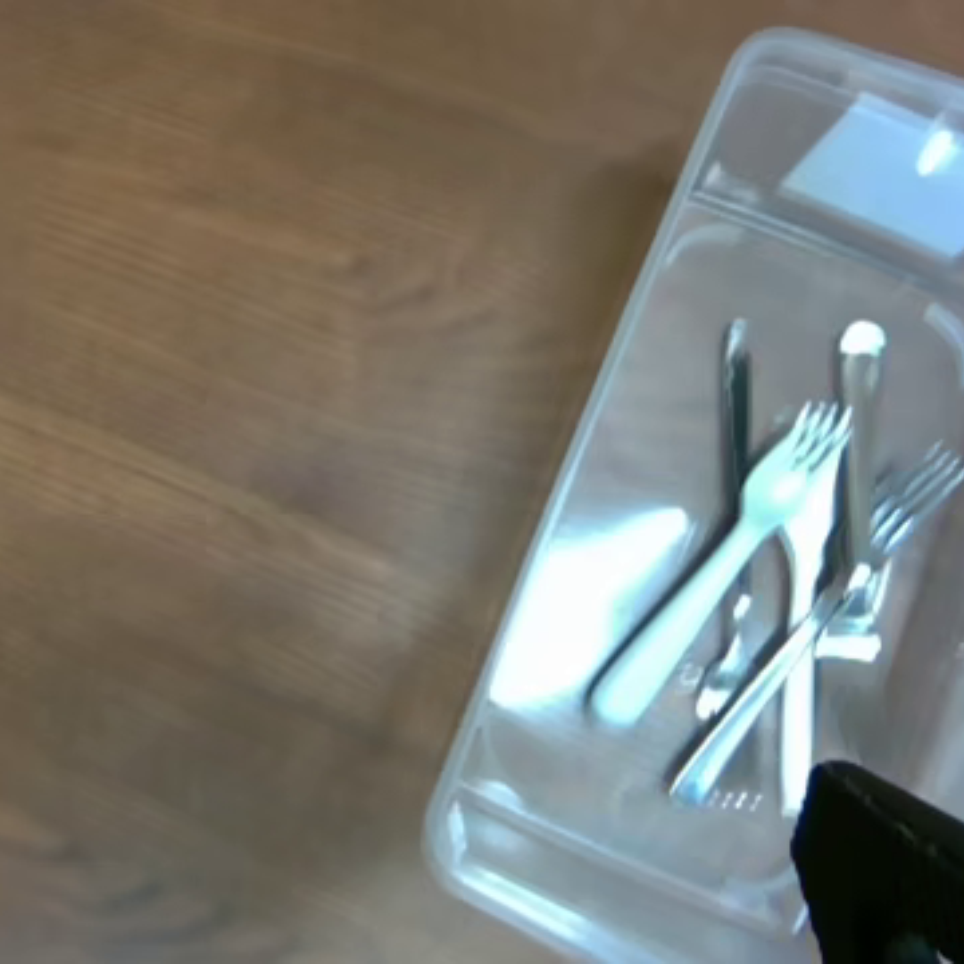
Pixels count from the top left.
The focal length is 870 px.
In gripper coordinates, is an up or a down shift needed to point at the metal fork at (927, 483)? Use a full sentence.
In the gripper's frame, pointing straight at the metal fork at (927, 483) requires the gripper to move down.

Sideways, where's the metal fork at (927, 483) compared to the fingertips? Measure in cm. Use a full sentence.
For the fingers to line up with the metal fork at (927, 483), the hand should shift 24.1 centimetres to the right.

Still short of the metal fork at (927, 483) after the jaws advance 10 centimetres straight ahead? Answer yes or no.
Yes.

